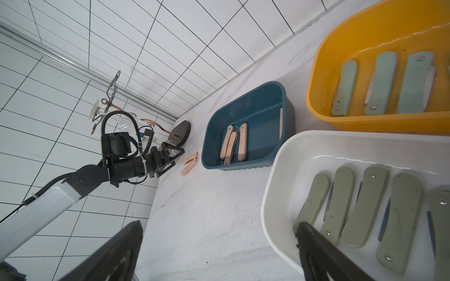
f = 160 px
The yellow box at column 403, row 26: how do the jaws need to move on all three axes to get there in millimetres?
256mm to the right, 122mm up and 201mm forward.
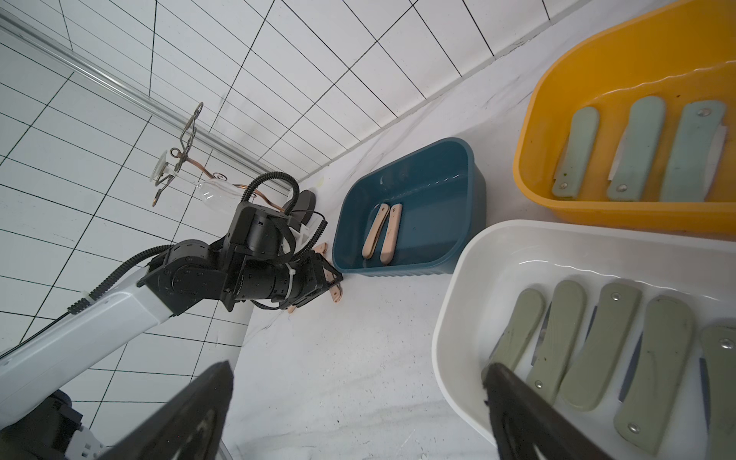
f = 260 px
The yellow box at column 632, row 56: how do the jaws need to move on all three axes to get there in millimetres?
247mm to the right, 115mm up and 213mm forward.
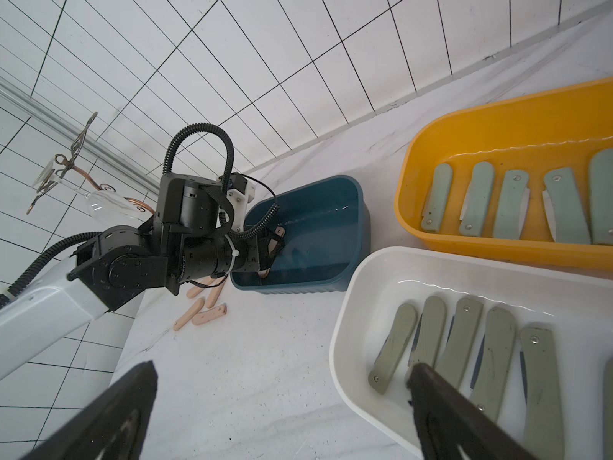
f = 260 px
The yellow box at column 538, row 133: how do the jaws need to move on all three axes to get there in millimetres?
288mm to the right, 50mm up and 245mm forward.
